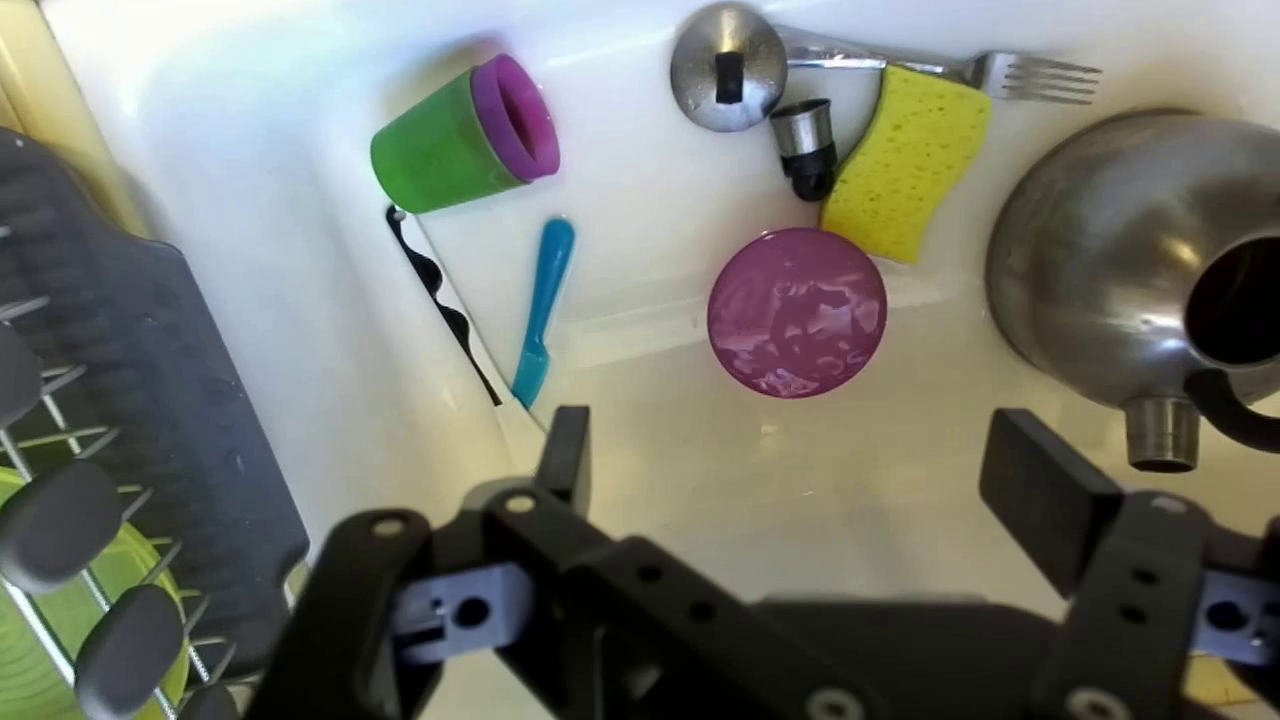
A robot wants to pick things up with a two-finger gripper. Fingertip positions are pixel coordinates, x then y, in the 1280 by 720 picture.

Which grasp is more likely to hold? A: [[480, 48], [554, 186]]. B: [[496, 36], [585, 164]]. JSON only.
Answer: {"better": "A", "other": "slips"}

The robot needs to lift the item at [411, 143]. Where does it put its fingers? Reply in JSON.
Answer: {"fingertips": [[423, 83], [496, 206]]}

